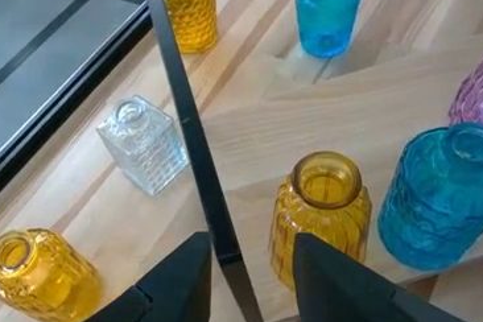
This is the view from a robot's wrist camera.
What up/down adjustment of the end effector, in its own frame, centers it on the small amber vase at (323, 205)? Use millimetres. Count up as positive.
-32
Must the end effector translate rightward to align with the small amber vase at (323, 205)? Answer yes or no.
Yes.
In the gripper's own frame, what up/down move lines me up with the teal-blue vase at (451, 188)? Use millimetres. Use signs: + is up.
-29
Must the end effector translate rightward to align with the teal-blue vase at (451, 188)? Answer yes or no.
Yes.
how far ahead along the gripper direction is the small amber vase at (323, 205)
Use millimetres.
104
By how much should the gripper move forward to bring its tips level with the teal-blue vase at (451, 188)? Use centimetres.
12
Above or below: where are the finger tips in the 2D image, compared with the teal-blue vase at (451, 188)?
Below.
